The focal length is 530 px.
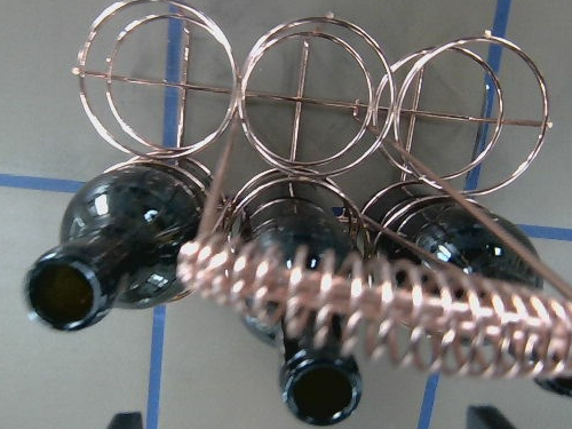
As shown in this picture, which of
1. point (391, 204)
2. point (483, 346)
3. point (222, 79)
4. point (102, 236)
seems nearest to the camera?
point (483, 346)

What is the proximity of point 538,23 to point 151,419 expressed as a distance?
44.6cm

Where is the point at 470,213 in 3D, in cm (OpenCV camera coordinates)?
(9.3, -0.1, 27.1)

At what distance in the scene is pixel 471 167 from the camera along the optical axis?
1.333 ft

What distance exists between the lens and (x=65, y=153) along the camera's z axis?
1.326 feet

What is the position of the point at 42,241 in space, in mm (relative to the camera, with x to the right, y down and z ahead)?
(-196, 22, 419)

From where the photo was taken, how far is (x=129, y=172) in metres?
0.259

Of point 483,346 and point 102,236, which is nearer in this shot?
point 483,346

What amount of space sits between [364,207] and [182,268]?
0.312 m

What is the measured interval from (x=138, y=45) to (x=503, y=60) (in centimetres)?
27.3

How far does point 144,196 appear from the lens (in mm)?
244

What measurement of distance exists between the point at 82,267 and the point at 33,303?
21mm

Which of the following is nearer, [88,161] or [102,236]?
[102,236]

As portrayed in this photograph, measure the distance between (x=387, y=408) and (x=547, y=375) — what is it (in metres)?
0.384

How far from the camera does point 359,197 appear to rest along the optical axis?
42.0 centimetres

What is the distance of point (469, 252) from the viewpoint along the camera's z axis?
25.1 cm

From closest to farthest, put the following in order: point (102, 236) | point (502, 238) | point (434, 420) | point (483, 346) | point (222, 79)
point (483, 346)
point (102, 236)
point (502, 238)
point (222, 79)
point (434, 420)

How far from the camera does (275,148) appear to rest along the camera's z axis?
0.409 m

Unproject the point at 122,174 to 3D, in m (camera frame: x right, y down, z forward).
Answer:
(-0.080, -0.020, 0.256)

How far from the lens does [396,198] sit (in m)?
0.352

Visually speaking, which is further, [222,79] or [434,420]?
[434,420]

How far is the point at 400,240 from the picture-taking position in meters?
0.291

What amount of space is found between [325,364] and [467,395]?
34.0 centimetres
